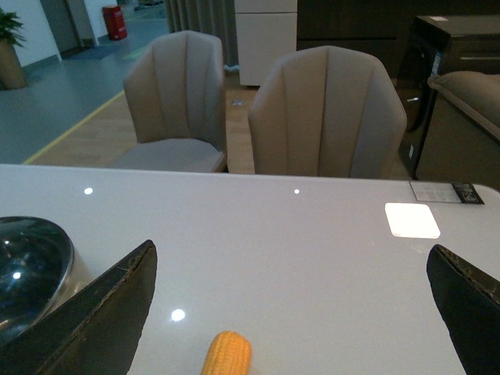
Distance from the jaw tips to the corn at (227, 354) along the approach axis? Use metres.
~0.152 metres

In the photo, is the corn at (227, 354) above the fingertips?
No

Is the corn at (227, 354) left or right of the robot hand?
Left

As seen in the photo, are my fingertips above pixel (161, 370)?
Yes

